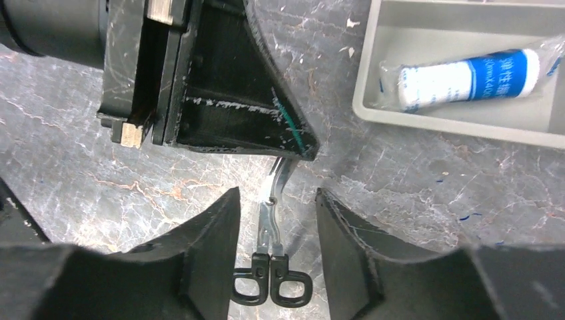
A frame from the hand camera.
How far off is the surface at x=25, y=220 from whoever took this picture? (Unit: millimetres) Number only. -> 305
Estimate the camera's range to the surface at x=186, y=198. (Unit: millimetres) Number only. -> 265
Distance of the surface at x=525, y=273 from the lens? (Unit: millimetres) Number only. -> 32
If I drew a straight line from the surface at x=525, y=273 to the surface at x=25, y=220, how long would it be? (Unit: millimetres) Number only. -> 409
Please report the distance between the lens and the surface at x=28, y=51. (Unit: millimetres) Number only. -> 110
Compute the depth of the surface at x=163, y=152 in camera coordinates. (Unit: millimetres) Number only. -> 274
